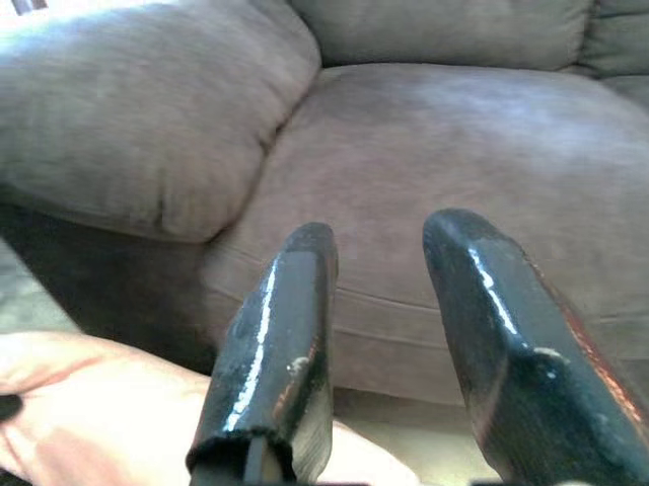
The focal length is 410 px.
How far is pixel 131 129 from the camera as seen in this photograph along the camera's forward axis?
0.304 meters

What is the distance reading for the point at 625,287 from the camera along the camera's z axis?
357 mm

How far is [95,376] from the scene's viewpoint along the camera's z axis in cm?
36.2

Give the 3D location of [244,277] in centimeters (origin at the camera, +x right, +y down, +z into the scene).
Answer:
(-7.5, 3.9, 37.9)

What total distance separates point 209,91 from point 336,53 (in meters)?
0.410

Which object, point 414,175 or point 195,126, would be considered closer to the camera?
point 195,126

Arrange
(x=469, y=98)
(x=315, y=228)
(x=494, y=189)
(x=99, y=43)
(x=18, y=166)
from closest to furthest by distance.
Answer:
(x=315, y=228) → (x=18, y=166) → (x=99, y=43) → (x=494, y=189) → (x=469, y=98)

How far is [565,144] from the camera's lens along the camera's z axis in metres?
0.442

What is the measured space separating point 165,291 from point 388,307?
0.230m

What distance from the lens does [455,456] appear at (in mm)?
645

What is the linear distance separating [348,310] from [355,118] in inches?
9.47

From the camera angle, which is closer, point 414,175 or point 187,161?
point 187,161

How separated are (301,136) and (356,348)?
245mm

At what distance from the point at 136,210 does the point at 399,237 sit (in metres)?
0.222

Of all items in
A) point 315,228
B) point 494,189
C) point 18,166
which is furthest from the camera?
point 494,189

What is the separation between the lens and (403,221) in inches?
14.98

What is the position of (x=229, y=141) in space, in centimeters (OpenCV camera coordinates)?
(-8.7, -8.5, 36.9)

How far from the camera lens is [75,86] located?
0.303 meters

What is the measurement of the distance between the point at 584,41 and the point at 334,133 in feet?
1.803

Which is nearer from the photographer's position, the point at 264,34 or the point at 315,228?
the point at 315,228

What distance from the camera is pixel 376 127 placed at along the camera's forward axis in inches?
18.62

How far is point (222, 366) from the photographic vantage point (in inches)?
2.30

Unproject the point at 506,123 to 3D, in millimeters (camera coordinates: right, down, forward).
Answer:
(209, -130, 473)
